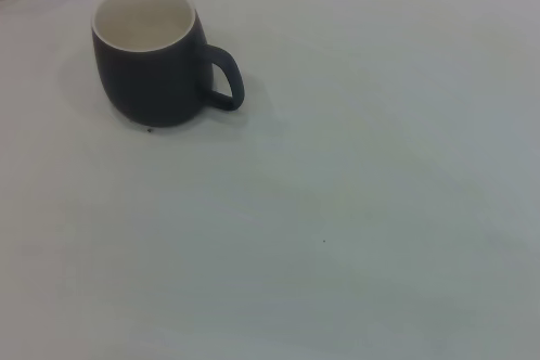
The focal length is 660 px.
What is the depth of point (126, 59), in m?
0.505
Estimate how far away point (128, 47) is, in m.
0.542
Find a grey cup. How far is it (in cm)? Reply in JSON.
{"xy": [154, 62], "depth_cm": 50.8}
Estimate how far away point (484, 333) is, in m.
0.494
